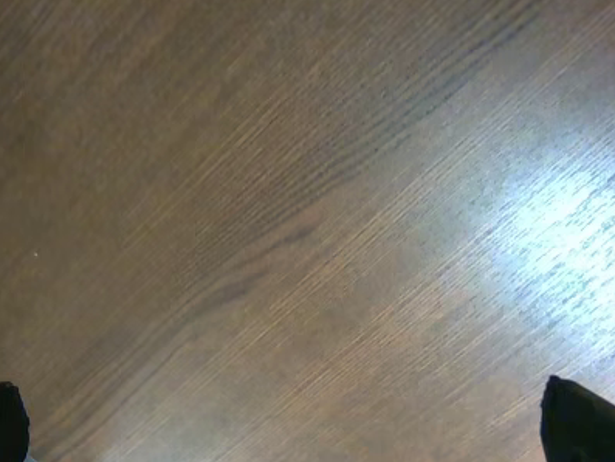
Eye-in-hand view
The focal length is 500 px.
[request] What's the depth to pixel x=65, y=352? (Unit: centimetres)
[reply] 30.7
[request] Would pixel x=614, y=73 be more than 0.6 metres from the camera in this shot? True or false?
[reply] False
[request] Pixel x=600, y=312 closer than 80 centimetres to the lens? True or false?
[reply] True
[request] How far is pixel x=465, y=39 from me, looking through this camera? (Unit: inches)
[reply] 11.0
